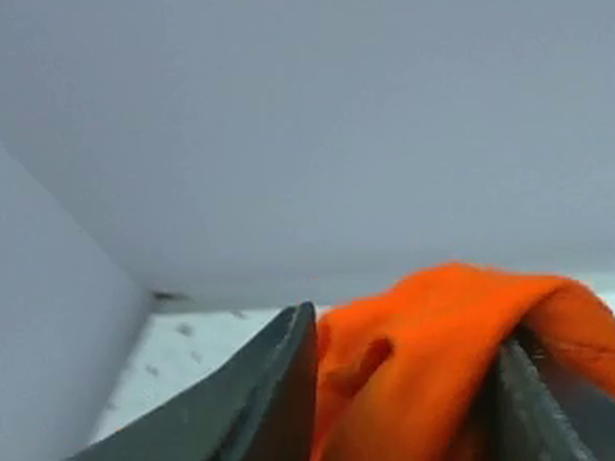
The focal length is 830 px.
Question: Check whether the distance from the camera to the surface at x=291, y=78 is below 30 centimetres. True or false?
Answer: false

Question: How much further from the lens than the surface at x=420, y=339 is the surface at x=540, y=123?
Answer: 50.8 centimetres

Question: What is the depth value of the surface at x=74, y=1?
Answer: 69.7 centimetres

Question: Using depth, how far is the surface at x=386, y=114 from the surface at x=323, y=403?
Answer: 56.0 centimetres

